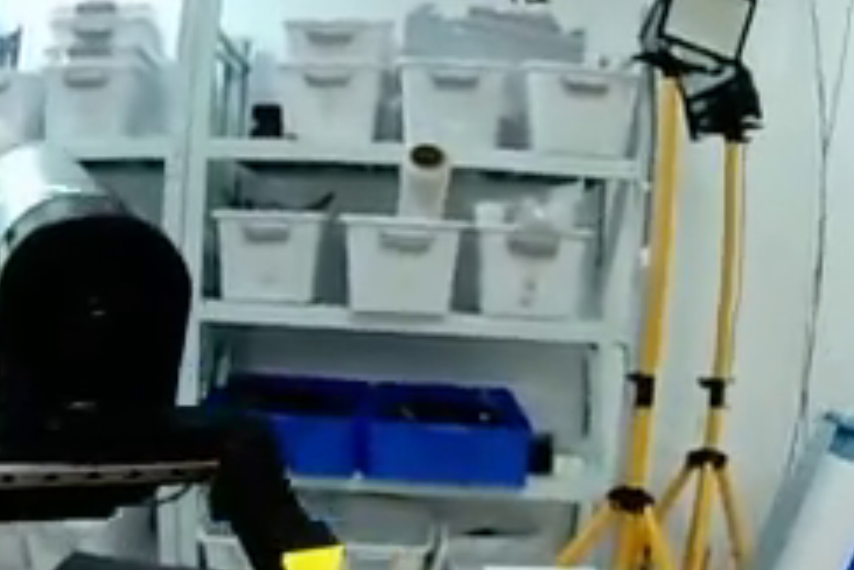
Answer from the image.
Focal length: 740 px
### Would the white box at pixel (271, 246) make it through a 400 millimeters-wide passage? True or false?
true

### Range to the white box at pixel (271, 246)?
around 185.5 centimeters

